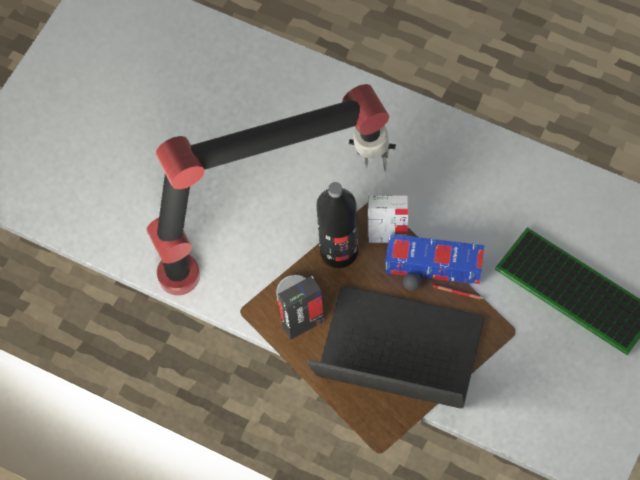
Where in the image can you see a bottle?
[337,226]

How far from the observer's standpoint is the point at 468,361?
3740 mm

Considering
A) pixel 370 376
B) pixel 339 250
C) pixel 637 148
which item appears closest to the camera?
pixel 370 376

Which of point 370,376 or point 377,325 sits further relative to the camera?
point 377,325

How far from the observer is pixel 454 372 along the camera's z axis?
12.234 feet

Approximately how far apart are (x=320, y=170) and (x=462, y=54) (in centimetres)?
109.6

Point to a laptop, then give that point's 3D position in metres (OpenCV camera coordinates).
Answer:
(400, 347), at (0.180, 0.241, 3.761)

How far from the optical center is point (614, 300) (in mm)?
3790

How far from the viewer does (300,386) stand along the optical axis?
448.4 centimetres

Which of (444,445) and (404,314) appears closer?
(404,314)

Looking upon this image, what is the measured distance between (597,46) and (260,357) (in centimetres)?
137.3

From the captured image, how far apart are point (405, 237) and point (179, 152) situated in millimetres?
654

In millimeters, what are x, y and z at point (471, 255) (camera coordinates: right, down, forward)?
(342, 35, 3796)

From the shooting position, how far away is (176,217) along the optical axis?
140.62 inches

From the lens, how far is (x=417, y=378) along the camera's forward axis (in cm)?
372.6

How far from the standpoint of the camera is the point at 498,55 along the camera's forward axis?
193.68 inches

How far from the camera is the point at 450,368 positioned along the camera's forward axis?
373.4 cm

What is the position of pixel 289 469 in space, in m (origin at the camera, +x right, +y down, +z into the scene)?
(-0.080, 0.599, 4.383)

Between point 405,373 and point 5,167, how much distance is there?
109.2 cm
